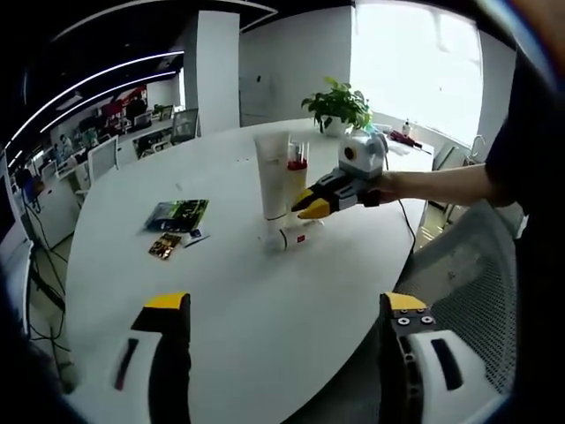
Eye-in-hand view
foreground pick, the spot at pixel column 326, row 352 vs the spot at pixel column 268, row 235 = spot at pixel column 326, row 352
viewer distance to the spot at pixel column 332, row 356 (centimetres) = 17.7
nearest to cam (the spot at pixel column 397, row 129|the spot at pixel column 219, row 259) = spot at pixel column 219, row 259
distance from camera to the spot at pixel column 197, row 359 (centimetres) = 16.2
depth at the spot at pixel column 297, row 54 (centimetres) = 215.6
